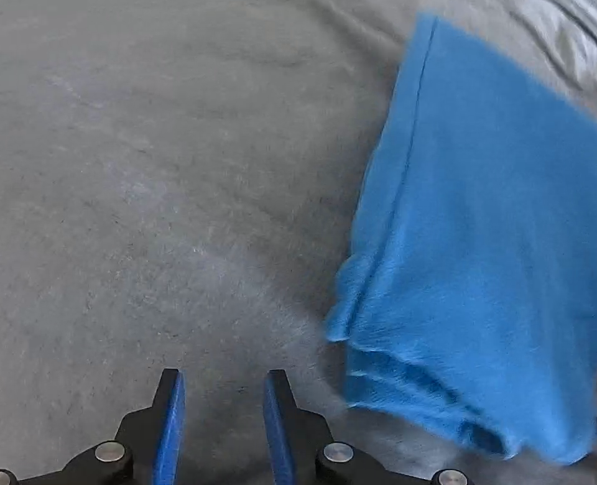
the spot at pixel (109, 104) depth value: 22 cm.
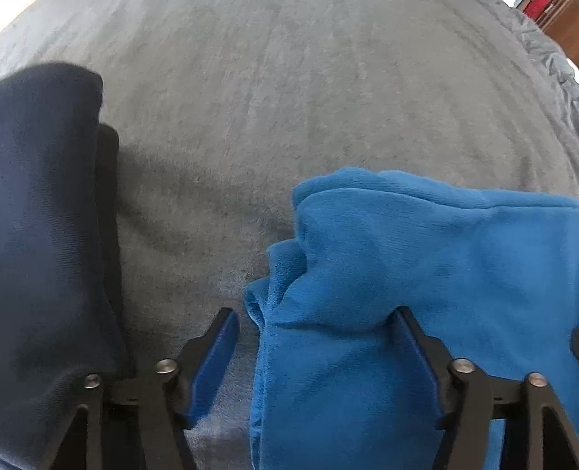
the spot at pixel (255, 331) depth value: 12 cm.
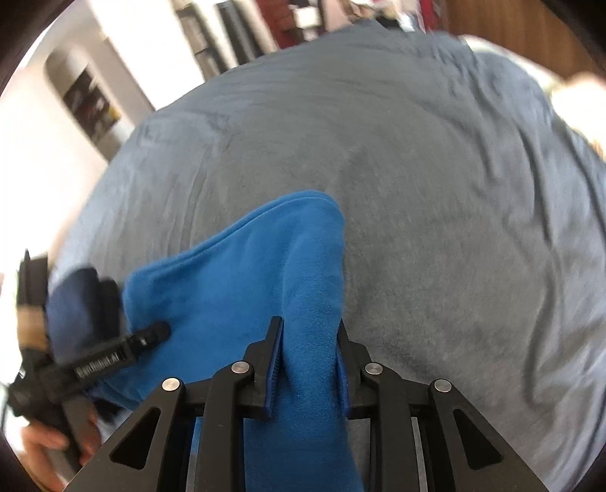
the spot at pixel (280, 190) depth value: 24 cm.
